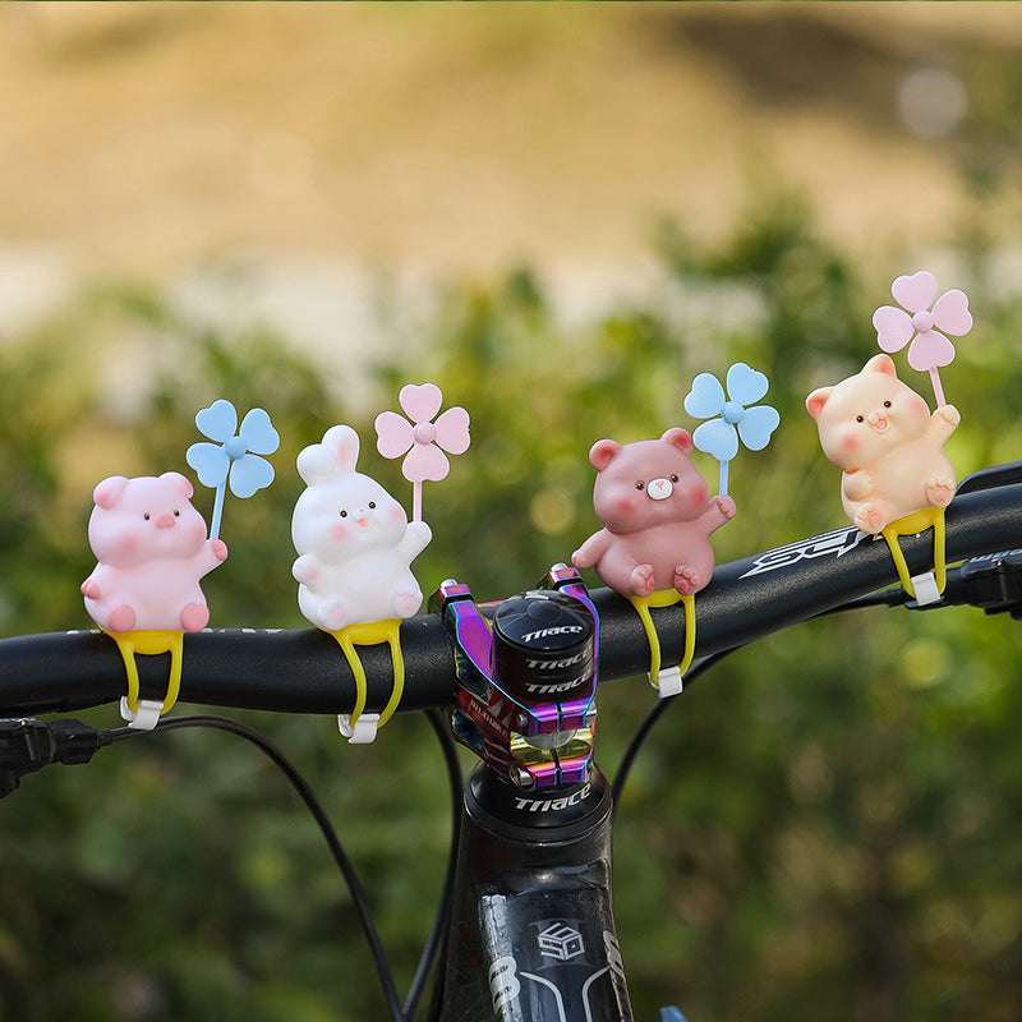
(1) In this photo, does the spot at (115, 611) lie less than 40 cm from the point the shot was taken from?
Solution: no
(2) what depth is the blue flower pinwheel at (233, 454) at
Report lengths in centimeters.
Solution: 68.8
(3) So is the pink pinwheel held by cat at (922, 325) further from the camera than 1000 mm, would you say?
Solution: no
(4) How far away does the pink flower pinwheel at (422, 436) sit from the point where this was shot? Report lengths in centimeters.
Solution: 69.8
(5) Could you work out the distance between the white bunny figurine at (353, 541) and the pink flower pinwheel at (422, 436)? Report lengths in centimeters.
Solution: 4.3
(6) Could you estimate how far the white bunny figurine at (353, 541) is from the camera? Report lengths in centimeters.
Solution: 69.1
